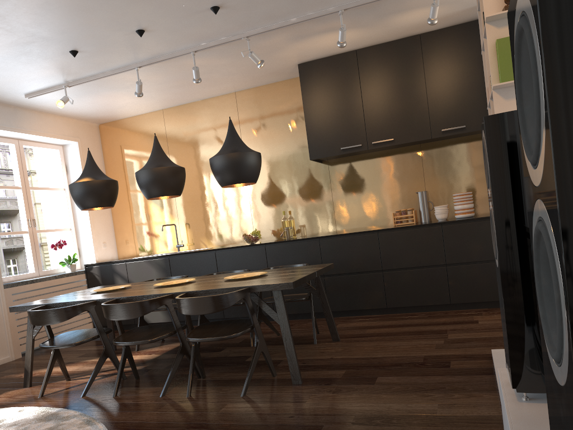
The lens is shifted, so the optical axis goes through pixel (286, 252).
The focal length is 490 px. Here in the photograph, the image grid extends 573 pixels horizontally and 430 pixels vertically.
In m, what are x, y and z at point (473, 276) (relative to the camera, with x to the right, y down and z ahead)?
(1.81, 0.23, 4.80)

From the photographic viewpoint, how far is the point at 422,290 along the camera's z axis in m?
4.97

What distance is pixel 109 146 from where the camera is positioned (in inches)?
272

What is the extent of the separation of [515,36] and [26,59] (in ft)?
15.4

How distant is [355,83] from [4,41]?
3239 millimetres

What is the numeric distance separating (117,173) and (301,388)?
4881 mm

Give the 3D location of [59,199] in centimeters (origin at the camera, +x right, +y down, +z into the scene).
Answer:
(-1009, -236, 2201)

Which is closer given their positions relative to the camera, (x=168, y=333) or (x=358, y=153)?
(x=168, y=333)

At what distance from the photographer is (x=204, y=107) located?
6361 millimetres

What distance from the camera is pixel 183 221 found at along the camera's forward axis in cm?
663

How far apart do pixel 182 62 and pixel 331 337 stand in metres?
3.06

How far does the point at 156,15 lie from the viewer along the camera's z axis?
3.83 m

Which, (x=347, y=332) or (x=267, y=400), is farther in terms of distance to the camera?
(x=347, y=332)

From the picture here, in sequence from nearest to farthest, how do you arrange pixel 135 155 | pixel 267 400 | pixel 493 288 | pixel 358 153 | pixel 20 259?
1. pixel 267 400
2. pixel 493 288
3. pixel 358 153
4. pixel 135 155
5. pixel 20 259

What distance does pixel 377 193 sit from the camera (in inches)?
225

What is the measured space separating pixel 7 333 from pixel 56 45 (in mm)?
2997

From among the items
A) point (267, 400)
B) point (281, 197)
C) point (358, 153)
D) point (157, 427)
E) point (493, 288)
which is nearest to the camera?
point (157, 427)

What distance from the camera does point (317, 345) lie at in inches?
167

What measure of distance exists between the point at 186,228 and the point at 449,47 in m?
3.81

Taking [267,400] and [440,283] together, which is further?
[440,283]

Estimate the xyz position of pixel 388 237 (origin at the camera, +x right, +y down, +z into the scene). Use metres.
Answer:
(1.04, -0.15, 5.03)

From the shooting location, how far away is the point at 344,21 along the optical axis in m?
4.43

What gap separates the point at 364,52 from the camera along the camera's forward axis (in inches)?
203
